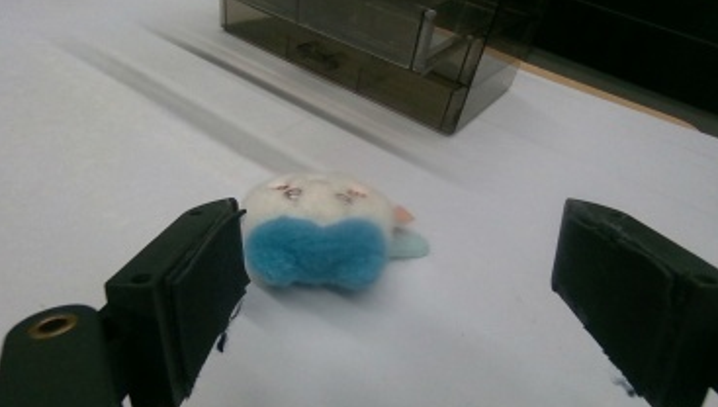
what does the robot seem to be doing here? It seems to be lining up its open gripper to grab the small blue and white plush toy.
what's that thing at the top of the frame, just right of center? a smoky see-through plastic box
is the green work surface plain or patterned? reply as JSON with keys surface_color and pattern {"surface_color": "white, not green", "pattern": "plain"}
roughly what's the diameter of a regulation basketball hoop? about 18 inches (46 cm)
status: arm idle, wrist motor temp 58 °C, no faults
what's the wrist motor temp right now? The wrist motor is at 58 °C.
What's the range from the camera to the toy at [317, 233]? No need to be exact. 6 inches
